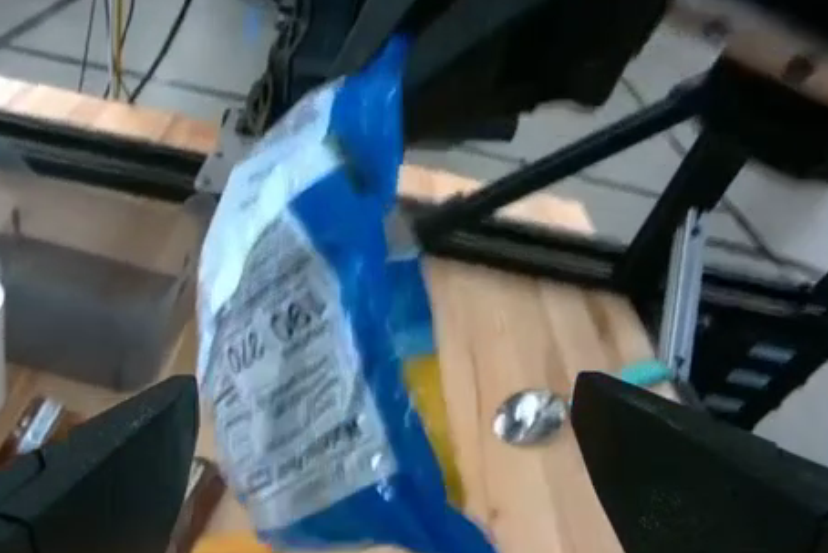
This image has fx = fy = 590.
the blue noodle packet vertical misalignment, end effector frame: Up 1.9 cm.
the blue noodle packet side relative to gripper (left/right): Left.
